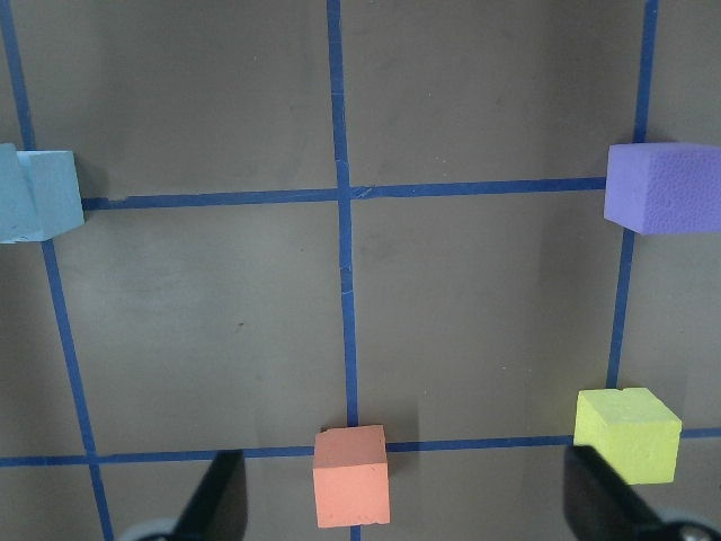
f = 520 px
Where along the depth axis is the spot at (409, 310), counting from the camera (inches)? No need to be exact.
Looks like 18 inches.

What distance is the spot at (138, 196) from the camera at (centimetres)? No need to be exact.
I'd estimate 42 centimetres.

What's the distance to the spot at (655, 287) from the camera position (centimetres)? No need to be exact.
That's 45 centimetres.

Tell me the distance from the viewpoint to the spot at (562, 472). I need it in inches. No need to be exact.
20 inches from the camera.

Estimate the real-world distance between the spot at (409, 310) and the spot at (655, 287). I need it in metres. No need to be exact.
roughly 0.21 metres

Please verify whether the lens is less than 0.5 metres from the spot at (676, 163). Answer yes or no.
yes

